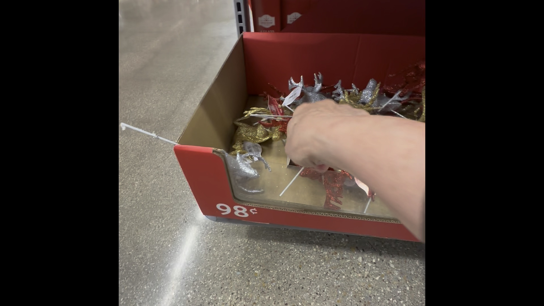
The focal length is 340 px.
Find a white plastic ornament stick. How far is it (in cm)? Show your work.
Pixel: (146, 133)
Opposite edges: (121, 124), (177, 144)
Size in the image = √((177 − 121)² + (144 − 124)²) = 59 px
True size ≈ 10.0 cm
Distance from the camera = focal length × true size ÷ size in the image = 340 × 10.0 ÷ 59 = 57.6 cm
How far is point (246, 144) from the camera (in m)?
0.82
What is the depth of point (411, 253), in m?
0.70
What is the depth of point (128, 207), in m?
0.82
